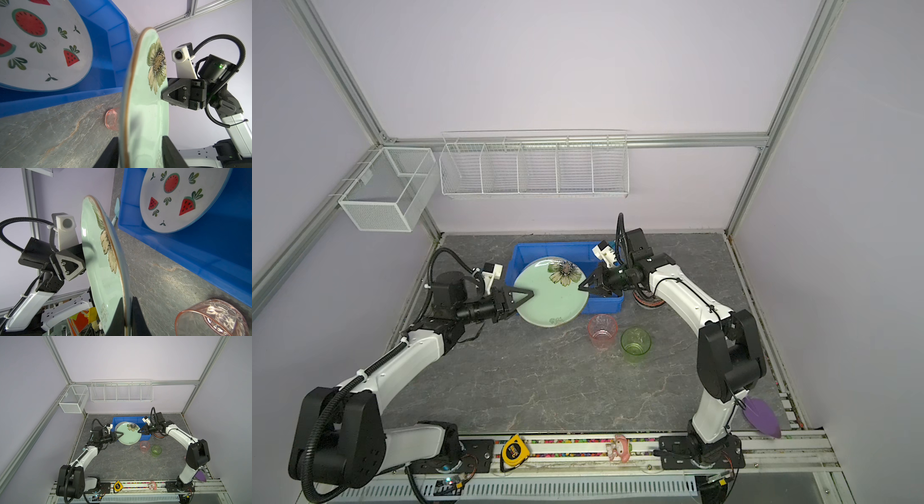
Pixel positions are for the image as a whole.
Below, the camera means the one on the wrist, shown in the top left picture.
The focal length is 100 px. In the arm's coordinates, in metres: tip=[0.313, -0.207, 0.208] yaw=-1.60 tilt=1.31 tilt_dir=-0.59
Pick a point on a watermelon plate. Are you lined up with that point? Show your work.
Watermelon plate: at (42, 45)
Spot straight below the gripper: (133, 143)
Gap right in the picture ≈ -0.063 m
Gap up in the picture ≈ 0.139 m
Picture right, in the arm's axes = (cos(yaw), sin(yaw)) = (cos(-1.60), sin(-1.60)) = (-0.029, -1.000)
Picture up, in the arm's axes = (-sin(yaw), cos(yaw)) = (1.000, -0.029)
Move = gap right × picture right + gap up × picture up = -0.063 × (-0.029, -1.000) + 0.139 × (1.000, -0.029) = (0.141, 0.059) m
Goal = tip + move = (0.313, -0.207) + (0.141, 0.059) = (0.454, -0.148) m
Distance to move = √(0.141² + 0.059²) = 0.153 m
Lined up (within 0.02 m)? 0.153 ≥ 0.02, so no
